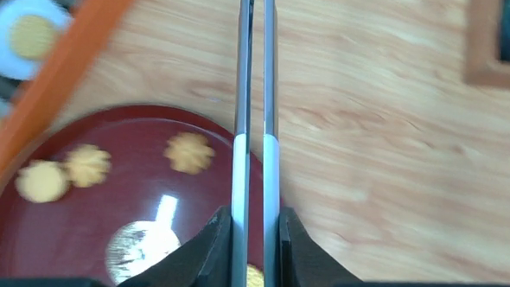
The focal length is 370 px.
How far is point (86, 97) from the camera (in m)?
0.387
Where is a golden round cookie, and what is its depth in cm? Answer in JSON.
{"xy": [33, 32], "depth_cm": 37.9}
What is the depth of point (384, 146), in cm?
38.3
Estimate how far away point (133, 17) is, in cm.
39.8
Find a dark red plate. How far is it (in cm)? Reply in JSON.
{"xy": [99, 234], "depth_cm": 36.5}
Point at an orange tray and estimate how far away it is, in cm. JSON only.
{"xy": [43, 92], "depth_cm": 34.7}
